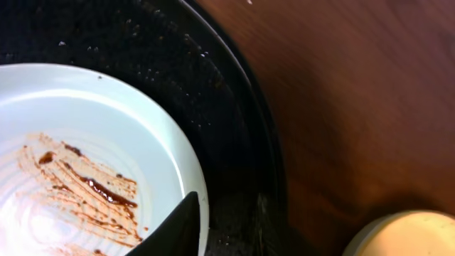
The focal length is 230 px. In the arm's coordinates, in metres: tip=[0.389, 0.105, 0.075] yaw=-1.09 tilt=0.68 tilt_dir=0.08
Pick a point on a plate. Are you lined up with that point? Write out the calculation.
Plate: at (86, 128)
Where the gripper would land if lowered vertically: (192, 193)
Gap right in the image: about -0.072 m
Gap up in the image: about 0.043 m
Image right, in the arm's axes = (cos(yaw), sin(yaw)) = (cos(-1.09), sin(-1.09)) = (0.462, -0.887)
Image up, in the arm's axes = (-sin(yaw), cos(yaw)) = (0.887, 0.462)
Move = gap right * image right + gap up * image up = -0.072 * (0.462, -0.887) + 0.043 * (0.887, 0.462) = (0.005, 0.084) m
Target = tip + move = (0.389, 0.105) + (0.005, 0.084) = (0.394, 0.189) m
Distance to move = sqrt(0.005^2 + 0.084^2) = 0.084 m
Lined up (within 0.02 m)? 0.084 >= 0.02, so no
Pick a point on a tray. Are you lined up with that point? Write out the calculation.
Tray: at (212, 84)
Where the gripper would land if lowered vertically: (192, 193)
Gap right in the image: about 0.013 m
Gap up in the image: about 0.085 m
Image right, in the arm's axes = (cos(yaw), sin(yaw)) = (cos(-1.09), sin(-1.09)) = (0.462, -0.887)
Image up, in the arm's axes = (-sin(yaw), cos(yaw)) = (0.887, 0.462)
Move = gap right * image right + gap up * image up = 0.013 * (0.462, -0.887) + 0.085 * (0.887, 0.462) = (0.081, 0.028) m
Target = tip + move = (0.389, 0.105) + (0.081, 0.028) = (0.470, 0.133) m
Distance to move = sqrt(0.081^2 + 0.028^2) = 0.086 m
Lined up (within 0.02 m)? 0.086 >= 0.02, so no
